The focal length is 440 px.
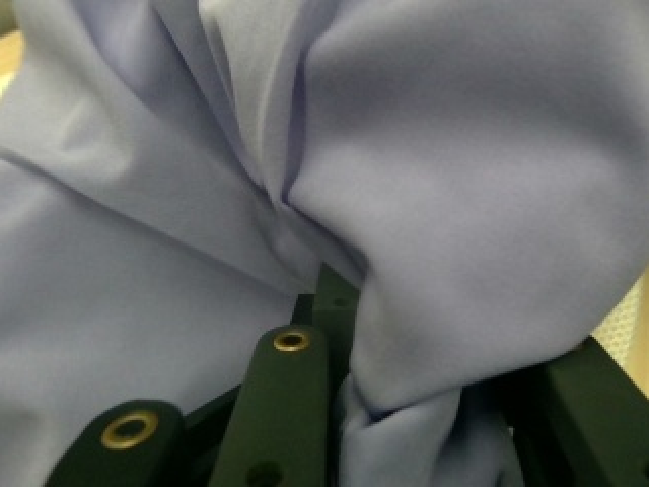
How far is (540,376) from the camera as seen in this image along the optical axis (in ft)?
0.210

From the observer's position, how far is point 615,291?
0.213ft

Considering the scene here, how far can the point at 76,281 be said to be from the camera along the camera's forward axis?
10.7 centimetres

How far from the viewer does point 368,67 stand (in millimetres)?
65

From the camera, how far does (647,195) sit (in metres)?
0.061

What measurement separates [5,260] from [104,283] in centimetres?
2.1

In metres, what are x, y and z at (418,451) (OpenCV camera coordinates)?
(0.014, 0.031, 0.064)

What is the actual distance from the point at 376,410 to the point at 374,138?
1.66 inches

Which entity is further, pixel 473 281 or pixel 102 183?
pixel 102 183

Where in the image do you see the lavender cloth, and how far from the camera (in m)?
(439, 183), 0.064 m

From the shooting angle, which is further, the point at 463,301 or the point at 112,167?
the point at 112,167

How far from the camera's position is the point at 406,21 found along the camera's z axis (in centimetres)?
6.1

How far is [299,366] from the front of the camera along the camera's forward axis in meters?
0.068

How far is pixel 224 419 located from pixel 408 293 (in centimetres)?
3.7

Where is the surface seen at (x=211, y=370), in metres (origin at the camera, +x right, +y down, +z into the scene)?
(-0.025, 0.029, 0.101)

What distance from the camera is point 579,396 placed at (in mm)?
57
